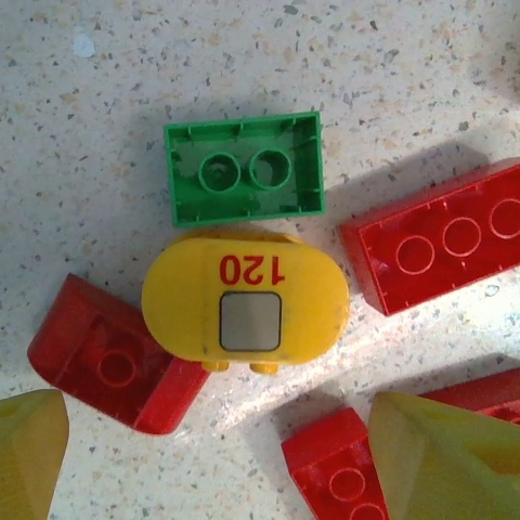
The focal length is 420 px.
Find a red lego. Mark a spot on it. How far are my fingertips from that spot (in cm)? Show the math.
Where the fingertips would meet: at (215, 414), depth: about 9.3 cm
Red lego: at (93, 349), depth: about 14.1 cm
Forward = object depth - fingertip depth = 14.1 - 9.3 = 4.8 cm
Right of the fingertips: about -4.0 cm
Down from the fingertips: about -0.4 cm
Distance = sqrt(forward^2 + right^2 + down^2) = sqrt(4.8^2 + (-4.0)^2 + (-0.4)^2) = 6.3 cm
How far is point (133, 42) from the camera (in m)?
0.145
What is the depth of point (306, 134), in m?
0.136
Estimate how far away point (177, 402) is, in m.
0.148
